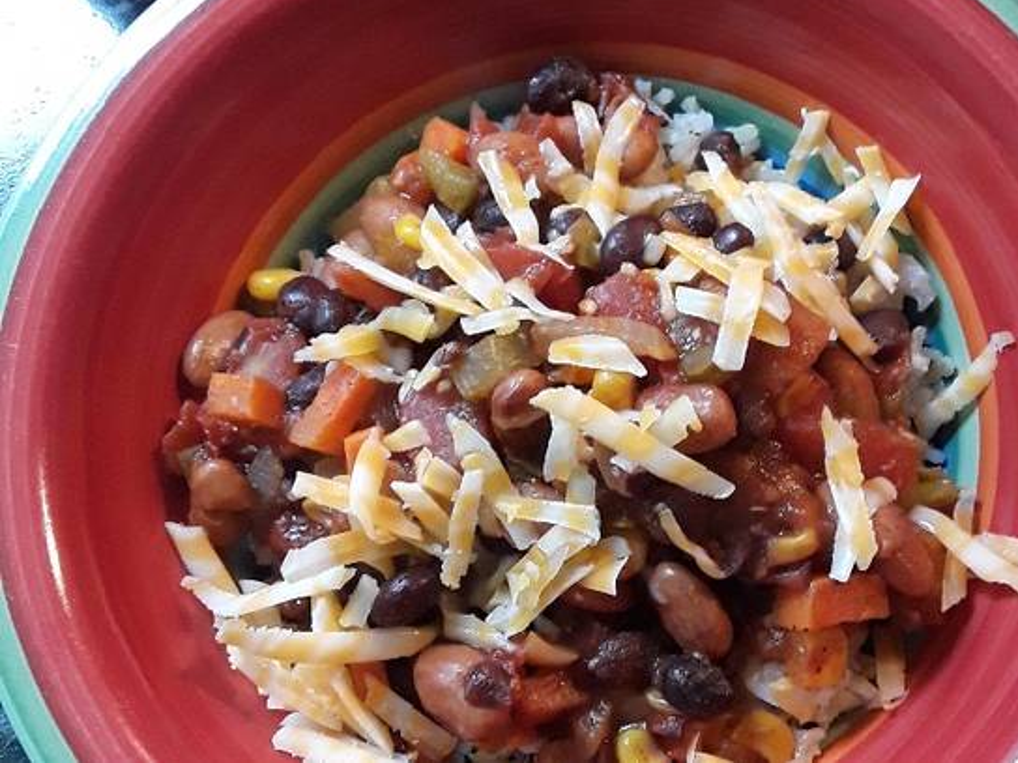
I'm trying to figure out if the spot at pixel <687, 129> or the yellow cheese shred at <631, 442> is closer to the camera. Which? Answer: Going with the yellow cheese shred at <631, 442>.
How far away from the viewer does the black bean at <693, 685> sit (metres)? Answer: Looks like 0.318 metres.
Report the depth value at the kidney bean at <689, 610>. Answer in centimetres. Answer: The camera is 31.9 centimetres from the kidney bean at <689, 610>.
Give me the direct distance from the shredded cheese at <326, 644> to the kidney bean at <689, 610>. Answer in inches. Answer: About 2.1 inches.
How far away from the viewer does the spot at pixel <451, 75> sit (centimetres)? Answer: It's about 37.2 centimetres away.
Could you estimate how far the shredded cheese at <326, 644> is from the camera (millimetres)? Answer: About 325 millimetres from the camera.
